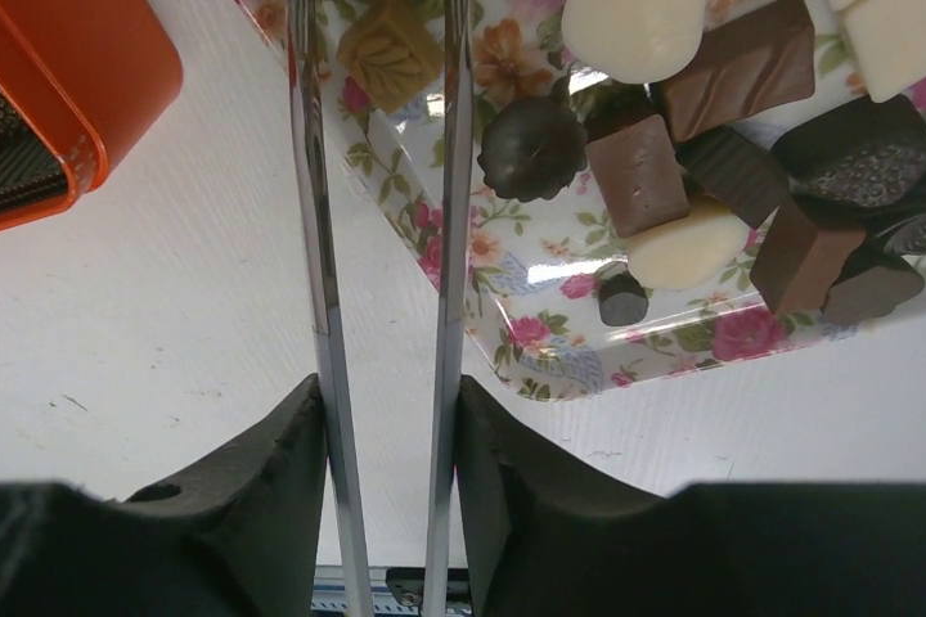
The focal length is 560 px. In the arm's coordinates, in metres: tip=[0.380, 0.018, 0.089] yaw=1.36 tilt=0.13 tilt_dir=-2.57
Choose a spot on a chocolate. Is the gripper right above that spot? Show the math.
Chocolate: at (635, 167)
Spot straight below the gripper: (408, 254)
Gap right in the picture ≈ 0.065 m
Gap up in the picture ≈ 0.037 m
Picture right, in the arm's axes = (cos(yaw), sin(yaw)) = (cos(1.36), sin(1.36)) = (0.209, 0.978)
Picture up, in the arm's axes = (-sin(yaw), cos(yaw)) = (-0.978, 0.209)
Move = gap right × picture right + gap up × picture up = 0.065 × (0.209, 0.978) + 0.037 × (-0.978, 0.209) = (-0.023, 0.071) m
Target = tip + move = (0.380, 0.018) + (-0.023, 0.071) = (0.357, 0.089) m
Distance to move = √((-0.023)² + 0.071²) = 0.075 m
Lined up (within 0.02 m)? 0.075 ≥ 0.02, so no
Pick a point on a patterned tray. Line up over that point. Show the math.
Patterned tray: at (571, 354)
Spot straight below the gripper: (408, 254)
Gap right in the picture ≈ 0.069 m
Gap up in the picture ≈ -0.062 m
Picture right, in the arm's axes = (cos(yaw), sin(yaw)) = (cos(1.36), sin(1.36)) = (0.209, 0.978)
Picture up, in the arm's axes = (-sin(yaw), cos(yaw)) = (-0.978, 0.209)
Move = gap right × picture right + gap up × picture up = 0.069 × (0.209, 0.978) + (-0.062) × (-0.978, 0.209) = (0.075, 0.055) m
Target = tip + move = (0.380, 0.018) + (0.075, 0.055) = (0.455, 0.073) m
Distance to move = √(0.075² + 0.055²) = 0.093 m
Lined up before the move (within 0.02 m)? 0.093 ≥ 0.02, so no
